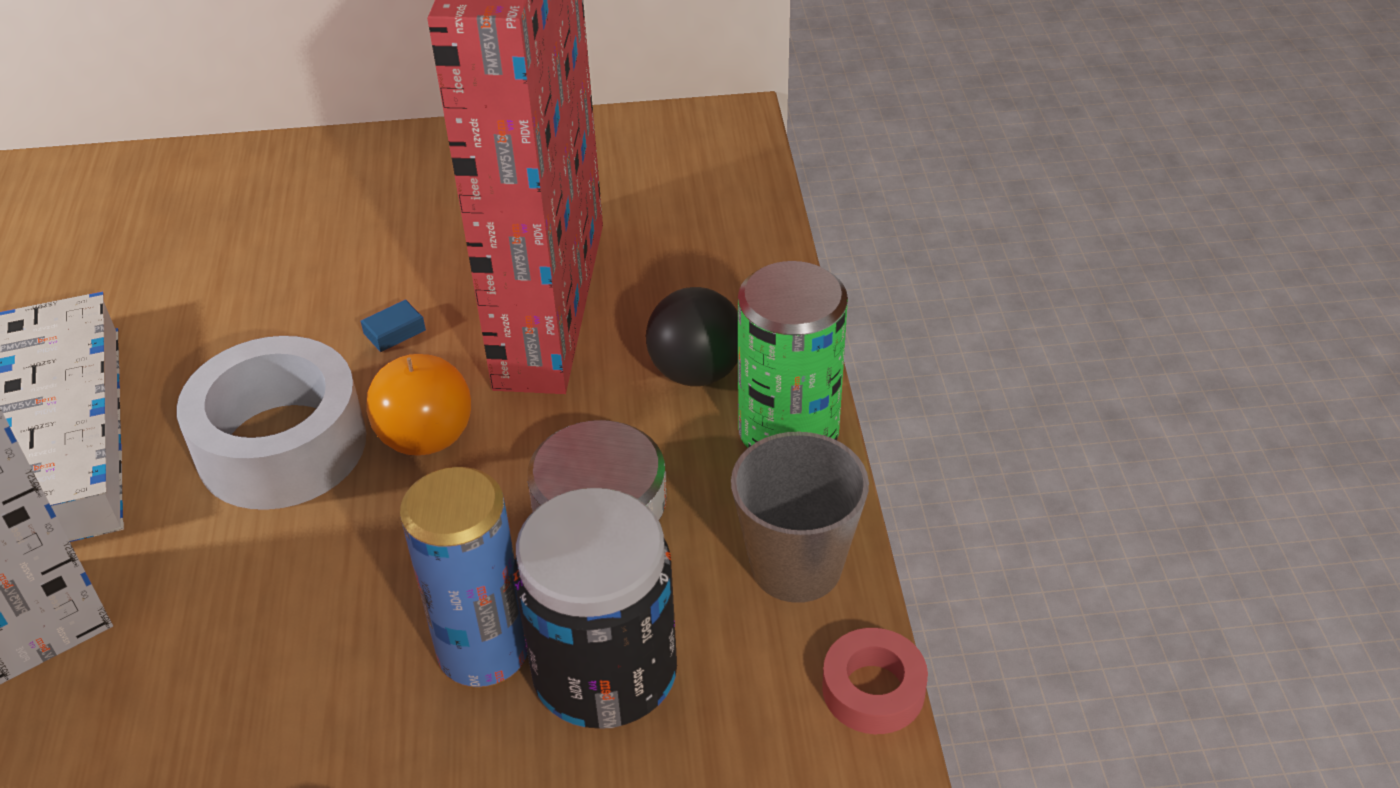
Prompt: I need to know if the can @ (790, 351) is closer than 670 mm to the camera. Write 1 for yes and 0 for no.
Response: 0

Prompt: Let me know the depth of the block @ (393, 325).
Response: 1014 mm

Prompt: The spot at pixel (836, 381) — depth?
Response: 895 mm

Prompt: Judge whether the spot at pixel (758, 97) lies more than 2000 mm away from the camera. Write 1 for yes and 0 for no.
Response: 0

